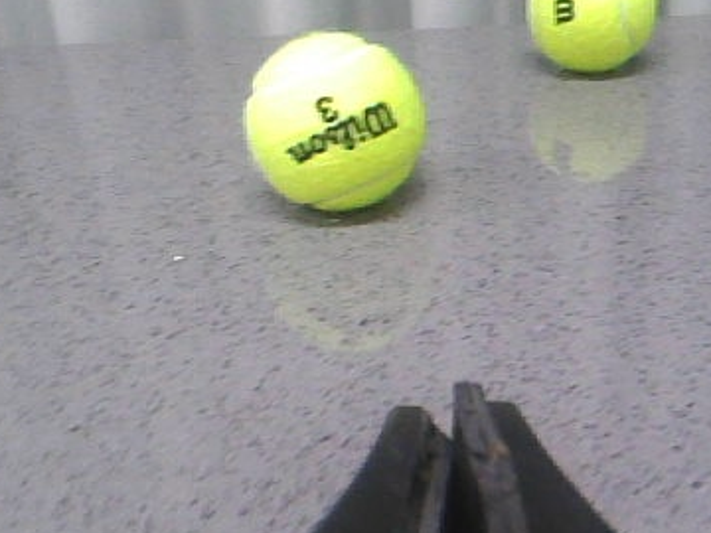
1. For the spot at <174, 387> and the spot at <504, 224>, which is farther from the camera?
The spot at <504, 224> is farther.
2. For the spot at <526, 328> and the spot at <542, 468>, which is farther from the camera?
The spot at <526, 328> is farther.
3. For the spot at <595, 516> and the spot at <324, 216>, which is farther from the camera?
The spot at <324, 216> is farther.
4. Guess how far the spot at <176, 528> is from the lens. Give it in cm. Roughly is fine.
Depth: 23 centimeters.
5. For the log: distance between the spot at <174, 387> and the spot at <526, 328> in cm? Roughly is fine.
~10 centimeters
